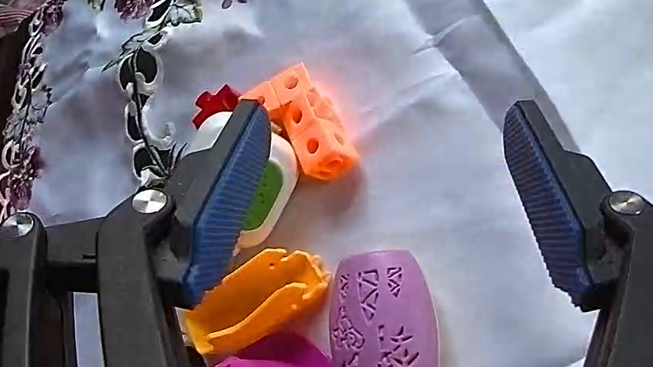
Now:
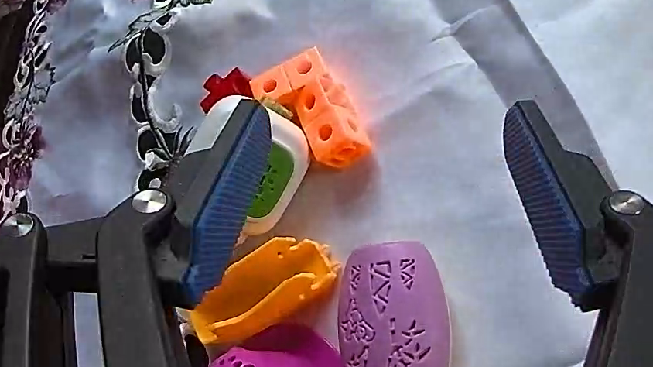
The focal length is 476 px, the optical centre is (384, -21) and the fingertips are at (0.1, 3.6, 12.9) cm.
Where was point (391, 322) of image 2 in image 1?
[380, 329]
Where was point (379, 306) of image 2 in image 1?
[367, 314]
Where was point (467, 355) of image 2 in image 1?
[457, 360]
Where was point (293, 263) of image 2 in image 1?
[285, 274]
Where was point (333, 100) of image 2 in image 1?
[320, 114]
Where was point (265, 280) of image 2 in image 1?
[258, 291]
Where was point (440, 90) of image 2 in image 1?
[424, 101]
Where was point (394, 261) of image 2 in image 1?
[381, 269]
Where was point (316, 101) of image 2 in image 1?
[303, 116]
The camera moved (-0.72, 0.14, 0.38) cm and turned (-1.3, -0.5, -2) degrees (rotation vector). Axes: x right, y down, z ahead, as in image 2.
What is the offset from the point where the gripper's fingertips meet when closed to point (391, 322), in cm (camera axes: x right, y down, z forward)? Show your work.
Same point in image 1: (380, 329)
Lens distortion: too large to triangulate
Depth by eye ≈ 13.6 cm
Right of the camera ≈ 0.2 cm
Down from the camera ≈ 12.1 cm
Offset = (right, down, depth) - fingertips = (0.2, 12.1, 13.6) - (0.1, 3.6, 12.9) = (0.1, 8.5, 0.7) cm
Between the fingers? no
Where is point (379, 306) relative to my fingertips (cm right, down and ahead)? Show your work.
Same point in image 1: (367, 314)
Lens distortion: too large to triangulate
Depth by eye ≈ 14.1 cm
Right of the camera ≈ -0.2 cm
Down from the camera ≈ 11.7 cm
Offset = (right, down, depth) - fingertips = (-0.2, 11.7, 14.1) - (0.1, 3.6, 12.9) = (-0.3, 8.1, 1.2) cm
Between the fingers? no
